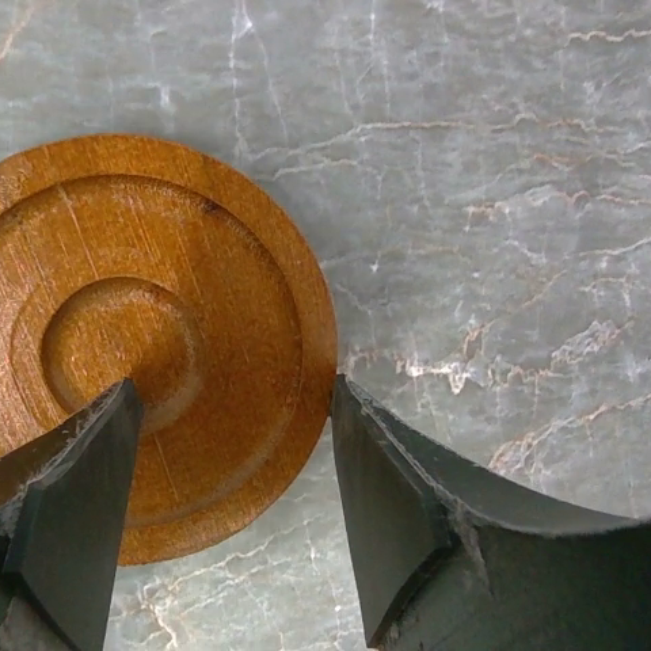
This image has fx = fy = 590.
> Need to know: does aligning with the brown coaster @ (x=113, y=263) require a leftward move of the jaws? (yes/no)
yes
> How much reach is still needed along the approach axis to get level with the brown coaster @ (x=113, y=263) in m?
0.02 meters
